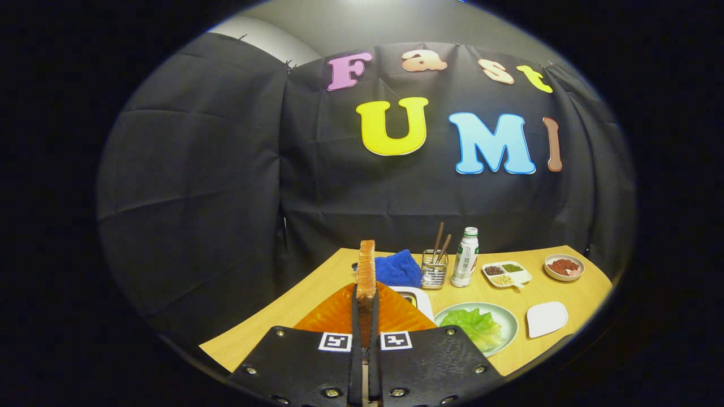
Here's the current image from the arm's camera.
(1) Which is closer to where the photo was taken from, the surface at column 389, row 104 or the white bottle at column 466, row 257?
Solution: the white bottle at column 466, row 257
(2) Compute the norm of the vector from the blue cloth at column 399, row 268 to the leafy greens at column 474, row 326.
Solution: 293 mm
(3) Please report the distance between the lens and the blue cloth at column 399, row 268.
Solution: 513 mm
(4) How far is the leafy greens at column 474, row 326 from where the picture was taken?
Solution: 276 mm
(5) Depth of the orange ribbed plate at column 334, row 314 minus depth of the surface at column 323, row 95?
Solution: -657 mm
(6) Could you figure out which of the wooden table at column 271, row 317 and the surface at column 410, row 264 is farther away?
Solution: the surface at column 410, row 264
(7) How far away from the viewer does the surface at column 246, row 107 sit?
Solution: 582 mm
